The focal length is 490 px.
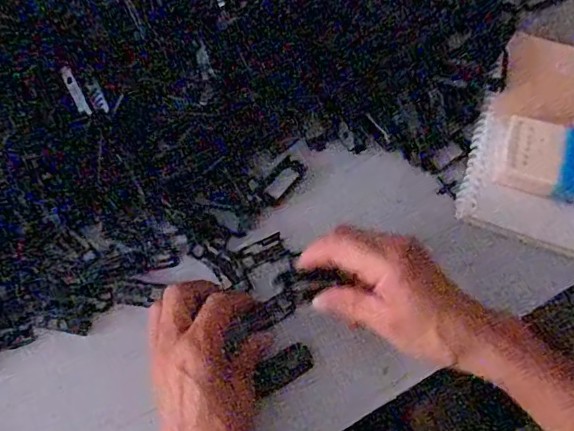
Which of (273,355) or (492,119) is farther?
(492,119)

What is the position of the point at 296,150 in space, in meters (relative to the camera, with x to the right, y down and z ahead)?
(0.008, -0.057, 0.431)

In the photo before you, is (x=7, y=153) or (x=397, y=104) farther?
(x=397, y=104)

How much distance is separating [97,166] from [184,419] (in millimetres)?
208

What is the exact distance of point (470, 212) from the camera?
1.349ft

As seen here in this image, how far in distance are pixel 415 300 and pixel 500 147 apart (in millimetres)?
185

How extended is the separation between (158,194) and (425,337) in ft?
0.763

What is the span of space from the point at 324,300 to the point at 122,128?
212 millimetres

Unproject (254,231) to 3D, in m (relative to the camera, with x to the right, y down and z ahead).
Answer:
(-0.027, 0.014, 0.409)

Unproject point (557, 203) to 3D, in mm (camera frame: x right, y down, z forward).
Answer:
(220, -10, 399)

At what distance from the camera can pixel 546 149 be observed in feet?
1.309

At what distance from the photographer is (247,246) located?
398 mm

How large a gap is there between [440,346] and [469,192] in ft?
0.528

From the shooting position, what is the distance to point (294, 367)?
0.363m

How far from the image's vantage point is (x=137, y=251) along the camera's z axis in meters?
0.397

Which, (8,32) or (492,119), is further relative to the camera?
(492,119)

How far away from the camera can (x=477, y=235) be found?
0.408 metres

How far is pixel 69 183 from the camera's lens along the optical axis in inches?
15.26

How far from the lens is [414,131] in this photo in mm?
432

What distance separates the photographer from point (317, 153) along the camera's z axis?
1.413 ft

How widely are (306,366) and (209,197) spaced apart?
157mm
